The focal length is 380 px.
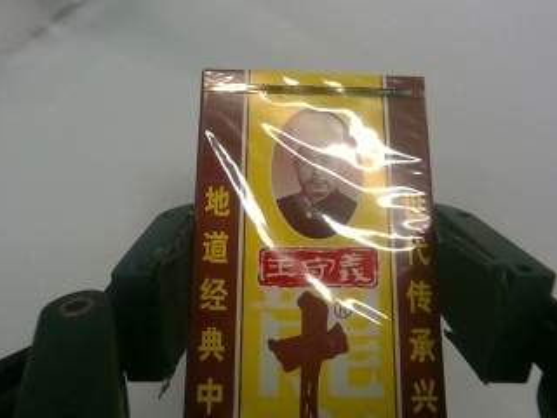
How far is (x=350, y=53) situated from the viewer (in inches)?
7.82

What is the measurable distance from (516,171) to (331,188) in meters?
0.121

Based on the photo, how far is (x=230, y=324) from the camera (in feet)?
0.265

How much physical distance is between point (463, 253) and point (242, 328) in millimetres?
48

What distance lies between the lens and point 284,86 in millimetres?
94

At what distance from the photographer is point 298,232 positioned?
0.086m

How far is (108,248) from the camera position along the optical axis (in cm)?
15.6

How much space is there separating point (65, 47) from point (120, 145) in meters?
0.075

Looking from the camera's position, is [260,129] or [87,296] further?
[260,129]

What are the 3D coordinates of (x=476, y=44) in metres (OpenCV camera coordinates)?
(0.104, -0.087, 0.199)

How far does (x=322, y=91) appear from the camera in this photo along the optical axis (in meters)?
0.094

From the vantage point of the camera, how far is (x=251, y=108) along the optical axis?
93 millimetres

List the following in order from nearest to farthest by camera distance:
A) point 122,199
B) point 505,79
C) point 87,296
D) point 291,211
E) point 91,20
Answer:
1. point 87,296
2. point 291,211
3. point 122,199
4. point 505,79
5. point 91,20

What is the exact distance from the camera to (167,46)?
202mm

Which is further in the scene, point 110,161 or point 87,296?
point 110,161

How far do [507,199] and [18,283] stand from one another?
20.5 centimetres

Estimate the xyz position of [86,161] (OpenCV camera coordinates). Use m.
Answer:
(-0.089, -0.022, 0.173)

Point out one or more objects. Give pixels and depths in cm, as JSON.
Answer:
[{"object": "box", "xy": [314, 253], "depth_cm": 8.5}]
